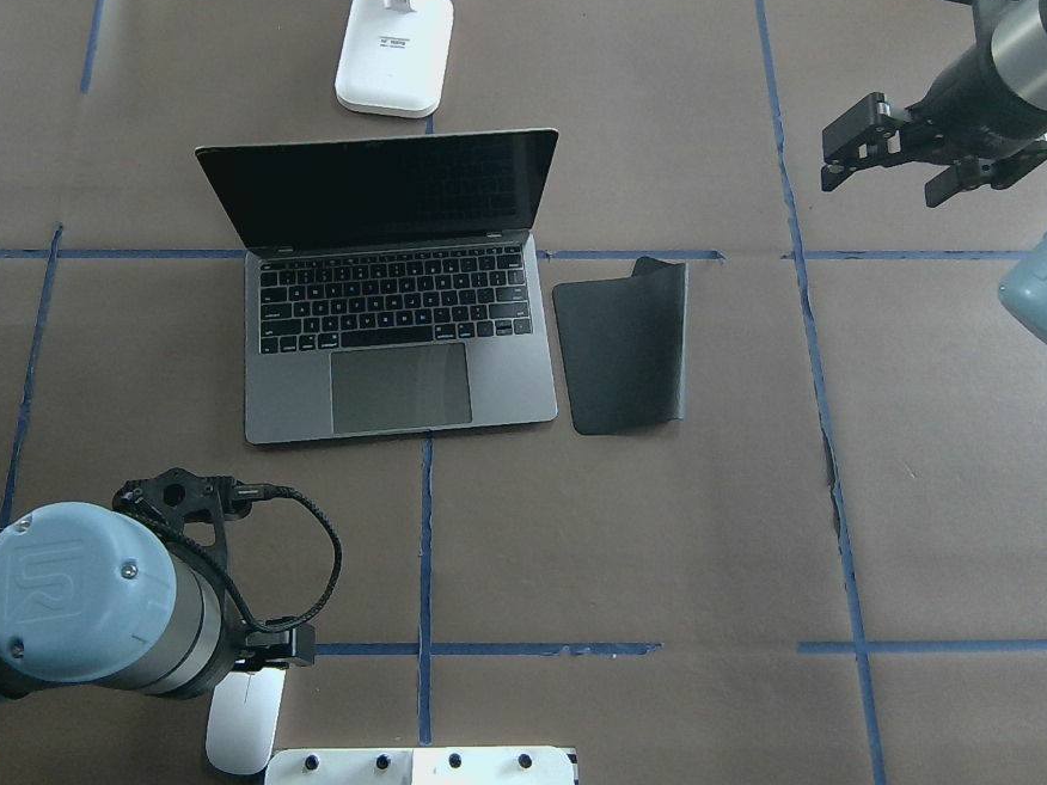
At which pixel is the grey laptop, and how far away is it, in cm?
(423, 257), 88.9 cm
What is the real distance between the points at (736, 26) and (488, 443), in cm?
60.7
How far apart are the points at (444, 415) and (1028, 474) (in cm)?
57.6
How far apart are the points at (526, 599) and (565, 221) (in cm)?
40.0
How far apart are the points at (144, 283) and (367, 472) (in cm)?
31.8
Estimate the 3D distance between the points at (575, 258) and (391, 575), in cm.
38.0
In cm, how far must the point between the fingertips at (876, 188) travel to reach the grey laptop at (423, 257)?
43.0
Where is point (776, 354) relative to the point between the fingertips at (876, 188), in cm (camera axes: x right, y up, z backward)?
-1.7, -13.7, -16.7
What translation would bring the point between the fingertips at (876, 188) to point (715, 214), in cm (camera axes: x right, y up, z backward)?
-6.1, 1.6, -22.6
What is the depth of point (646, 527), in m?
0.795
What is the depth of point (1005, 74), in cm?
51.1
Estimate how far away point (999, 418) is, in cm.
83.7
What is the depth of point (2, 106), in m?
0.963
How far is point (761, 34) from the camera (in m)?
1.009
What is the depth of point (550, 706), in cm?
73.8
